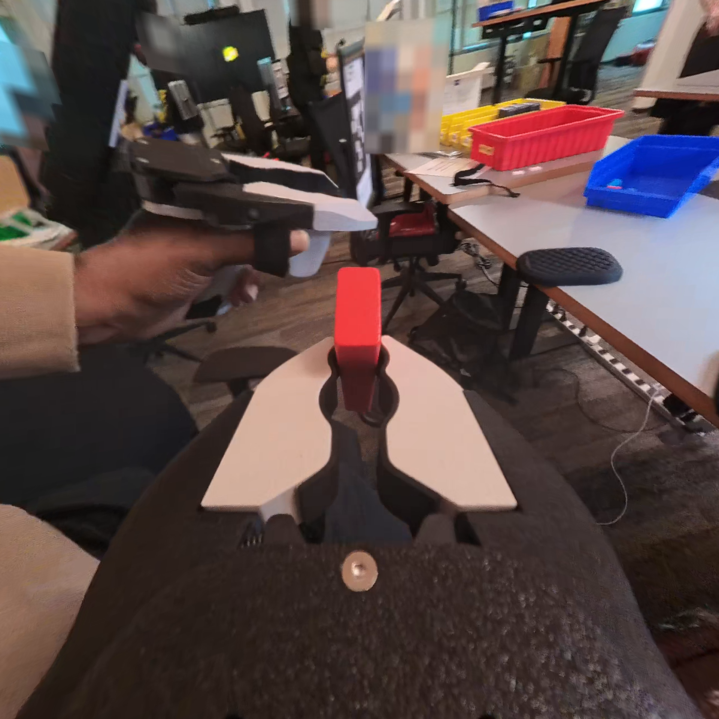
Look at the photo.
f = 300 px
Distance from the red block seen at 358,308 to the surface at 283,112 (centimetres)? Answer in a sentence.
The direct distance between the surface at 283,112 and the red block seen at 358,308 works out to 415.3 centimetres.
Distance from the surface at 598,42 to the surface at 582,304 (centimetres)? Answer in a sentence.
The direct distance between the surface at 582,304 and the surface at 598,42 works out to 404.5 centimetres.
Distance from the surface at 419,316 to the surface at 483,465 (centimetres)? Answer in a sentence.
The direct distance between the surface at 483,465 and the surface at 419,316 works out to 176.9 centimetres.
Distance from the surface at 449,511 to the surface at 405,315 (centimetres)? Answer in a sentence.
The direct distance between the surface at 405,315 and the surface at 449,511 works out to 179.9 centimetres.
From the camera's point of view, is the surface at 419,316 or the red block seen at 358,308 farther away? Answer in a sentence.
Depth comparison of the red block seen at 358,308 and the surface at 419,316: the farther is the surface at 419,316.
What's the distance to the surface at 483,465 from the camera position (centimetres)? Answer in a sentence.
The distance from the camera to the surface at 483,465 comes out to 7.1 centimetres.
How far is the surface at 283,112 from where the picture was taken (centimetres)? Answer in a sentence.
In camera coordinates, the surface at 283,112 has a depth of 322.0 centimetres.
